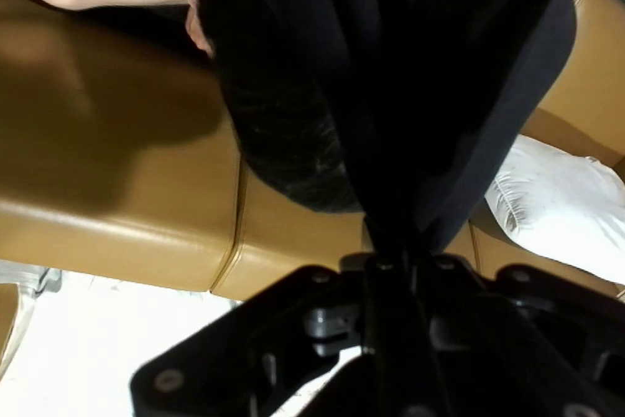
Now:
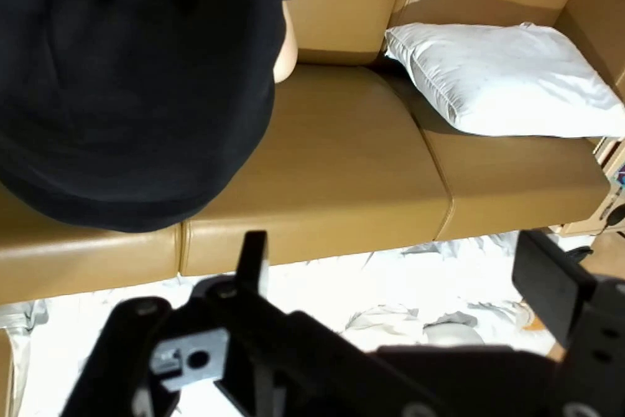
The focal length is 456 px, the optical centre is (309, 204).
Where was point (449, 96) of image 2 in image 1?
[513, 205]
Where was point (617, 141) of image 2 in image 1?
out of view
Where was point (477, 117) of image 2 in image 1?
[536, 235]
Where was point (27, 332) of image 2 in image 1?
[34, 294]
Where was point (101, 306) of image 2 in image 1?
[111, 291]
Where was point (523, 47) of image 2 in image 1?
[588, 181]
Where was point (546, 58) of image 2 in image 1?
[606, 199]
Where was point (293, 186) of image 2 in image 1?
[347, 242]
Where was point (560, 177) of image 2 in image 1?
hidden
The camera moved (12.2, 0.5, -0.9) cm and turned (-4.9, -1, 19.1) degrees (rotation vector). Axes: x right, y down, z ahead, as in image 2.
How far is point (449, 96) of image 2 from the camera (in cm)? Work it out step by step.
In image 1: (513, 205)
Lens distortion: small
With the camera's turn undone = (513, 205) rotated by (4.9, 1, -19.1) degrees = (507, 97)
Disparity in x = 507 - 449 = 58 px
Pixels from centre = 507 - 309 = 198 px
Depth = (focal length * move right - pixels from centre * move ahead) / disparity = (456 * 12.2 - 198 * (-0.9)) / 58 = (5563.2 - (-178.2)) / 58 = 5741.4 / 58 = 99.0 cm
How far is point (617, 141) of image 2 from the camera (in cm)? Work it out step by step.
In image 1: out of view, so can't triangulate
Depth by eye ≈ 145.9 cm
